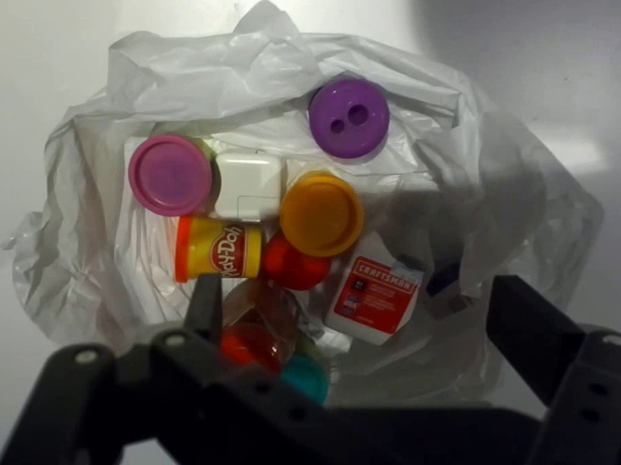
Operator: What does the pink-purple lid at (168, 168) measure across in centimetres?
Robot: Around 5.1 cm, I'd say.
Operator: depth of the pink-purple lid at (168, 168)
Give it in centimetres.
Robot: That's 30.5 cm.
